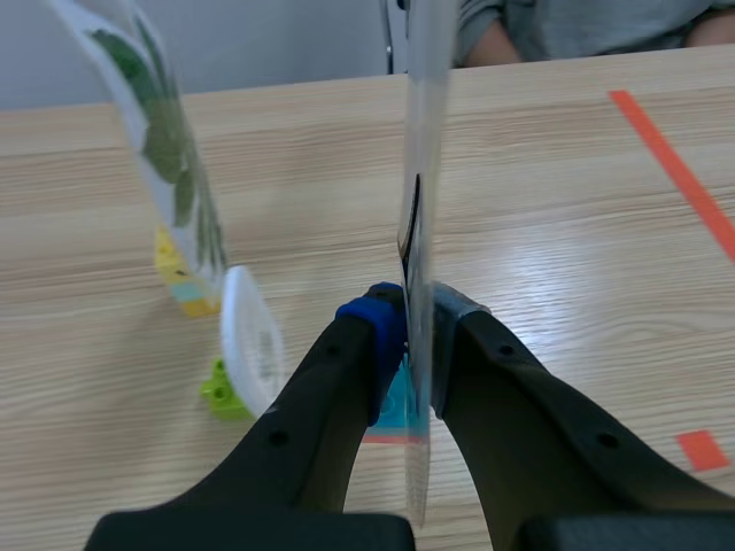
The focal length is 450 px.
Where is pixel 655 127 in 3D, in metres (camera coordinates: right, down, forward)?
(0.257, -0.142, 0.405)

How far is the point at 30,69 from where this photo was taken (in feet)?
1.910

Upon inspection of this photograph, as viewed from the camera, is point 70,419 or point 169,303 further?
point 169,303

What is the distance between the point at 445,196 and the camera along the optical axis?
1.200ft

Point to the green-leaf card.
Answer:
[161,148]

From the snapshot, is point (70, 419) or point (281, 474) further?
point (70, 419)

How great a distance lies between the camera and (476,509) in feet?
0.775

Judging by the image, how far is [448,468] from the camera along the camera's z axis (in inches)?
9.77

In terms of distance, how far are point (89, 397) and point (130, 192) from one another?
0.185 metres

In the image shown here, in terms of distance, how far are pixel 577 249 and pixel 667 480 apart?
0.973ft

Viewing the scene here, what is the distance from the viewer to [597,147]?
0.393 m

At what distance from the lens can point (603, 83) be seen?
447mm

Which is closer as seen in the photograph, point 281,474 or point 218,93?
point 281,474

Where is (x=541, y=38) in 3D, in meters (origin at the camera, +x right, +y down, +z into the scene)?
(0.231, -0.336, 0.609)

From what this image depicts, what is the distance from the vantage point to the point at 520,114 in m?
0.424

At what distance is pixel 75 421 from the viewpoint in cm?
27.2

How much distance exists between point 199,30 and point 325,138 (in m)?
0.491

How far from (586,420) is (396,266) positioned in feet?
0.850
